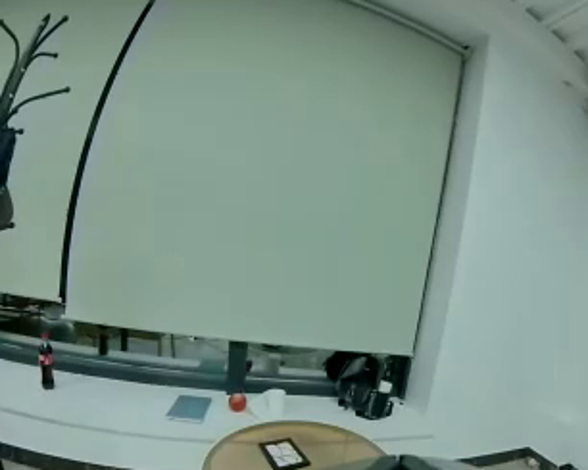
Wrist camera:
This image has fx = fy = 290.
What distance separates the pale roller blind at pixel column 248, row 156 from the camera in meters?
about 1.40 metres
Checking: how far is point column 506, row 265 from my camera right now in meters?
about 1.24 metres
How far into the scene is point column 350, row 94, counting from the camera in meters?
about 1.47 metres
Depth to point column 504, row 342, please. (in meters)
about 1.19 metres
